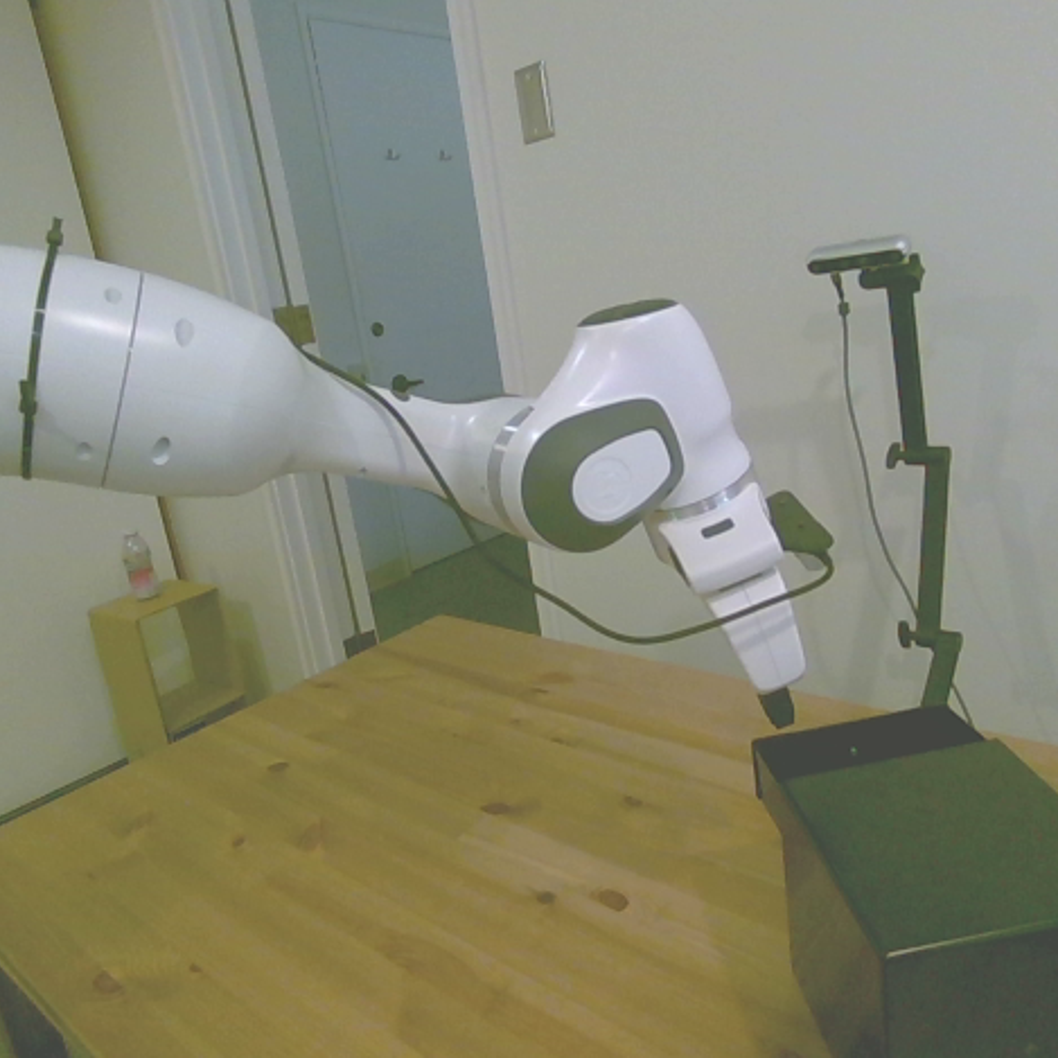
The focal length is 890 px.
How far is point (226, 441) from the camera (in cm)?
42.3
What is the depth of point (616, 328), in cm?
54.7
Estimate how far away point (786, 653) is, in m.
0.566
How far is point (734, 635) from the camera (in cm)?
56.2
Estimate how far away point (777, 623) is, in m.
0.561
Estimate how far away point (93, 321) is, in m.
0.390
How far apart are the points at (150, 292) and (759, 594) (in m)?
0.378
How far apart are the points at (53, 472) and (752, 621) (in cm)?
39.3
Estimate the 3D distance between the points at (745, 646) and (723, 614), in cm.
2.5
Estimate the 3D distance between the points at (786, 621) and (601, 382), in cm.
19.0
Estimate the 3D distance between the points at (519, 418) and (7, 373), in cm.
27.3
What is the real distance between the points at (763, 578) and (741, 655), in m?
0.051
